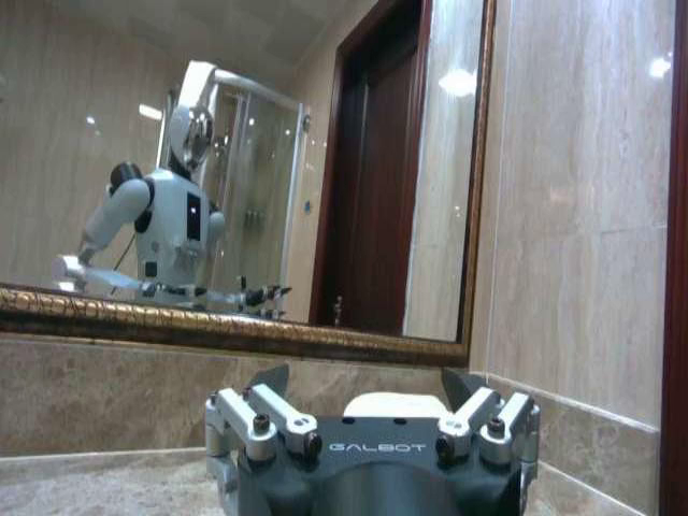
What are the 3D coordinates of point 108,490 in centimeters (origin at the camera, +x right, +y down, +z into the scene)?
(-31.2, 22.4, 46.1)

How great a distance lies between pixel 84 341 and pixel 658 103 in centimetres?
110.6

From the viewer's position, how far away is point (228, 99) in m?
1.970

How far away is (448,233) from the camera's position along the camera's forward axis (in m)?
1.153

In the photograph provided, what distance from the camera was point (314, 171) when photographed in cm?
196.6

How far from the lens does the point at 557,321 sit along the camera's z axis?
0.810m

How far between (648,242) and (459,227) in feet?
1.613

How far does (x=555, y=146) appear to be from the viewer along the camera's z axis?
0.883 metres

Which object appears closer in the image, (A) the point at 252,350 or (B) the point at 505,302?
(A) the point at 252,350

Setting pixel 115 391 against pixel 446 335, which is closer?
pixel 115 391

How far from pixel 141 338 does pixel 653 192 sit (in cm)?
97.4

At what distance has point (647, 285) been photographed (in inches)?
26.73

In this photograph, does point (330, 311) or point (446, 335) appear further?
point (330, 311)

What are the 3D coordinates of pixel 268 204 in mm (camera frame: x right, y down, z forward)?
(-499, -279, 2257)

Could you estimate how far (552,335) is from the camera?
2.672ft

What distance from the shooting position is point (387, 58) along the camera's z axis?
5.334 ft

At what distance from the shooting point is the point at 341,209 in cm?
174.9

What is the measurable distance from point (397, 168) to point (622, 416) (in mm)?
997

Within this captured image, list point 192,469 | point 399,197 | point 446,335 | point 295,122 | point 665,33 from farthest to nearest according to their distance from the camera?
1. point 295,122
2. point 399,197
3. point 446,335
4. point 665,33
5. point 192,469

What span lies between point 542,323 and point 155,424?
32.60 inches

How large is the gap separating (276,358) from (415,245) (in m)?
0.749

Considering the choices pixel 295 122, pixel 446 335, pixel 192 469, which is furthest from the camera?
pixel 295 122

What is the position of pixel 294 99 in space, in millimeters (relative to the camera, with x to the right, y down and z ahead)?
(-314, -737, 2116)
